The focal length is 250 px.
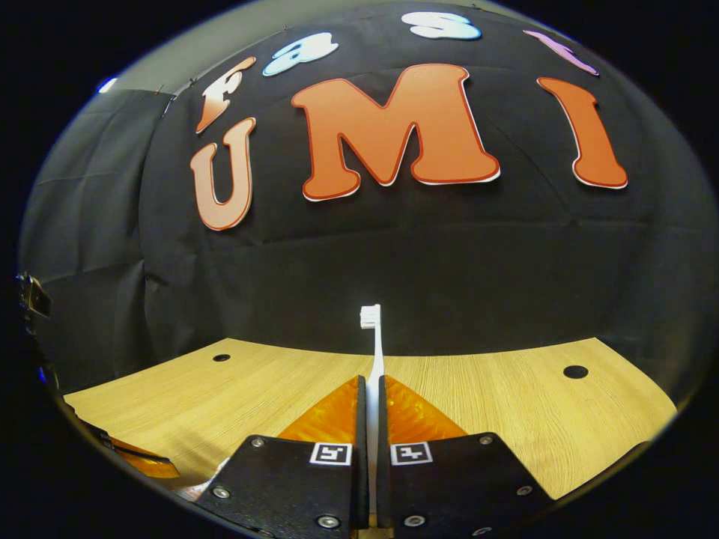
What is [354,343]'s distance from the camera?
0.504 m

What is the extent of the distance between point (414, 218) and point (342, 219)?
0.423ft

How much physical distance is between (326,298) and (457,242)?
284mm

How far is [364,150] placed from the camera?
1.205ft

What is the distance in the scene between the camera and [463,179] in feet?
1.084

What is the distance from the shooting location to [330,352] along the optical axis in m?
0.535

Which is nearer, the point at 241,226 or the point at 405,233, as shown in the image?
the point at 405,233

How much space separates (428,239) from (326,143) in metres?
0.270

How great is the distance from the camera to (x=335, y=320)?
502 millimetres

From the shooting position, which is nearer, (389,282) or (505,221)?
(505,221)

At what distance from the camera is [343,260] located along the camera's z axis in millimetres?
454

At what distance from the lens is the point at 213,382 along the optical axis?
389mm

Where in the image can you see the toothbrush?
(378,355)

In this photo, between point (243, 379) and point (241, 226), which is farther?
point (241, 226)

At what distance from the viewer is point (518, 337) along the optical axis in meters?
0.376

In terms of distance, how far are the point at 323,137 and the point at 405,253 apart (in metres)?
0.289

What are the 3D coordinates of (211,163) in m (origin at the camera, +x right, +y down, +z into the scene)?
(-0.402, -0.327, 0.501)

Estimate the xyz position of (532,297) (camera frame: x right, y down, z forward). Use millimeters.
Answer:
(307, 55, 347)
